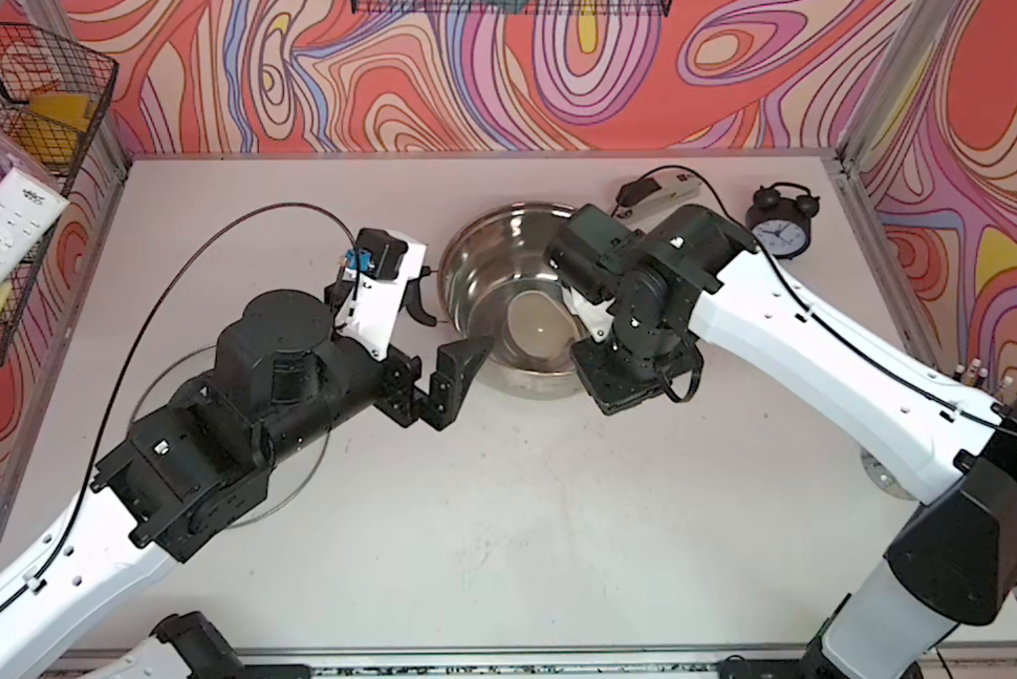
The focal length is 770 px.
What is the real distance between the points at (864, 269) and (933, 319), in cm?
11.4
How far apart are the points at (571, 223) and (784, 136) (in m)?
0.79
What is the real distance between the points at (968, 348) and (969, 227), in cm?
16.0
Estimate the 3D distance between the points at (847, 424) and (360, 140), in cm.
89.6
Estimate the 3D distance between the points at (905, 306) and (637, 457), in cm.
48.8
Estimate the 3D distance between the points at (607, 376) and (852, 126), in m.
0.80
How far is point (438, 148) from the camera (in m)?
1.26
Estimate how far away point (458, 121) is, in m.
1.22
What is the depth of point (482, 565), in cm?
83.9
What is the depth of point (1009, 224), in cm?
92.1
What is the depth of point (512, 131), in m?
1.24
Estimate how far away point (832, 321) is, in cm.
49.7
